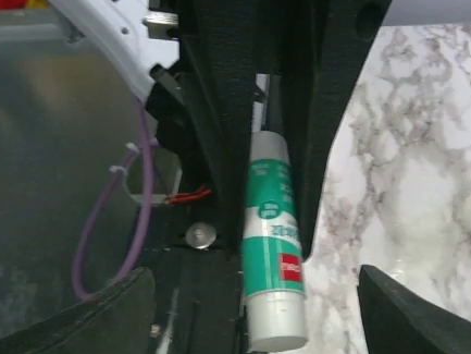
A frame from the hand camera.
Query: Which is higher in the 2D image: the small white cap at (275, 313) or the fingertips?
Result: The fingertips.
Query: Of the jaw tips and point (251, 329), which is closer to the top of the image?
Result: The jaw tips.
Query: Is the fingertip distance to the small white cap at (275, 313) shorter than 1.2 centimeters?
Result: Nope.
